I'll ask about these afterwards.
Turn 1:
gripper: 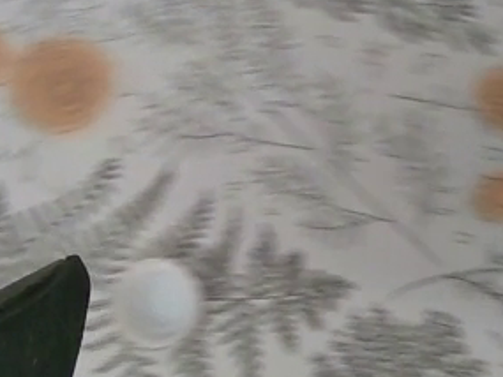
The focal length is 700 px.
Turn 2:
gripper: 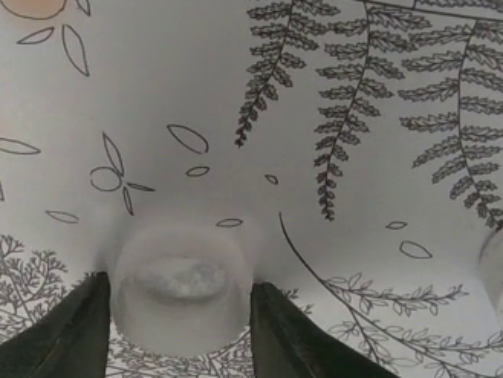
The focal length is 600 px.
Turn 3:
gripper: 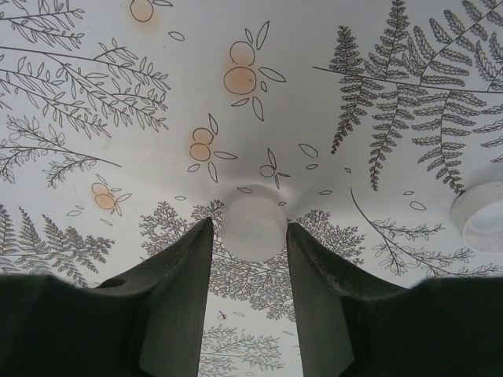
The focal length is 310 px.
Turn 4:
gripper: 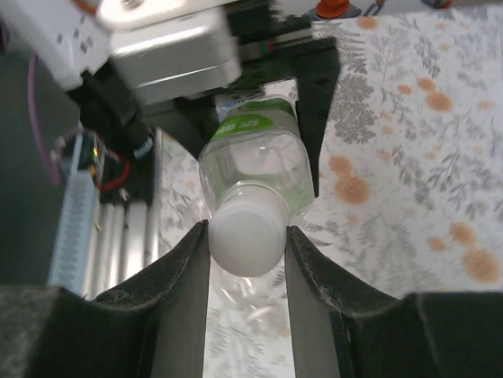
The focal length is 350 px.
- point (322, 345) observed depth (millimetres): 71
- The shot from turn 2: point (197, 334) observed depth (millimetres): 147
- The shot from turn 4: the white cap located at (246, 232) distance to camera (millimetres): 140
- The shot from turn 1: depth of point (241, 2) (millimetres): 278
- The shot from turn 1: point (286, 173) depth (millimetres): 262
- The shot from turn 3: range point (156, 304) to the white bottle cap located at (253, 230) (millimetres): 83
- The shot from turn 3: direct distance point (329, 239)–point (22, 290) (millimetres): 143
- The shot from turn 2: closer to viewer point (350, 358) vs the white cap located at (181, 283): point (350, 358)
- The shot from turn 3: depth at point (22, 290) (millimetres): 34
